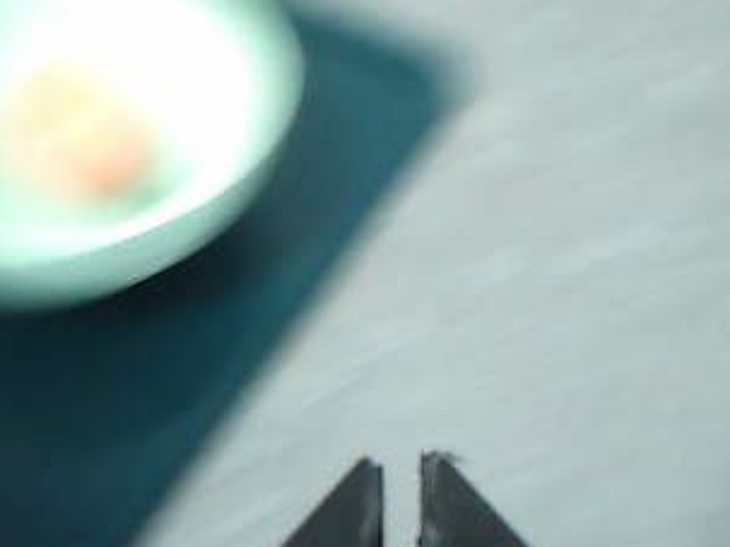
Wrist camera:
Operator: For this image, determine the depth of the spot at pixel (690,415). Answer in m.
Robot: Roughly 0.366 m from the viewpoint.
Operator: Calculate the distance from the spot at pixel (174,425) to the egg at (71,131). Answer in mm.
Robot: My estimate is 120 mm.
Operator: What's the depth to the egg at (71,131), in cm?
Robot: Its depth is about 39.5 cm.
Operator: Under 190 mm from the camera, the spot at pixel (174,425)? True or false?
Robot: False.
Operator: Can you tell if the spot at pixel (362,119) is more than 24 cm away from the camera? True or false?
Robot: True.
